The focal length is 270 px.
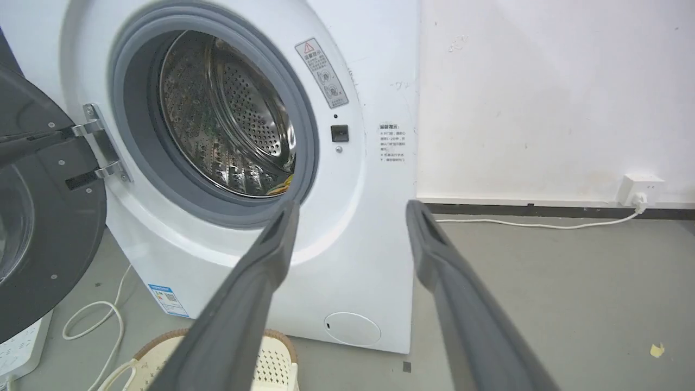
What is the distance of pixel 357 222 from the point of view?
382mm

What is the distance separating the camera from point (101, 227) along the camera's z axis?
44.4 centimetres

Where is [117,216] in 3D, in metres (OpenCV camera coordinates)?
(-0.447, 0.048, 0.505)

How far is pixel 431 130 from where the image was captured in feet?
2.671

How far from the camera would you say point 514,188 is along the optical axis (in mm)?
844

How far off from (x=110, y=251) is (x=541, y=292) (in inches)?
56.22

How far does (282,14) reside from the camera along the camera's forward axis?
0.289 metres

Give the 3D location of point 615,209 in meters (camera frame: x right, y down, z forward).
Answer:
(0.844, 0.054, 0.796)

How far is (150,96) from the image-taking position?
1.444ft

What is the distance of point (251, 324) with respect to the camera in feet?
0.214

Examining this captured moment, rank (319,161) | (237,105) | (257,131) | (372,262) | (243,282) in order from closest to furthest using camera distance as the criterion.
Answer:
(243,282) < (319,161) < (372,262) < (237,105) < (257,131)

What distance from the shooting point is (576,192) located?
0.806 metres

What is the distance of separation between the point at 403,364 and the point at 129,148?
0.650 meters

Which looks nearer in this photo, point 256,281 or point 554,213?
point 256,281

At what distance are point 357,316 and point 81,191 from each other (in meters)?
0.511

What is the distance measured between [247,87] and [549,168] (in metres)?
0.891

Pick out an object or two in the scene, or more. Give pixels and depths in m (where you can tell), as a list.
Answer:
- white cable (535,224)
- socket (642,188): 0.738 m

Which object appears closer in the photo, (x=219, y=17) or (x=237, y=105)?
(x=219, y=17)
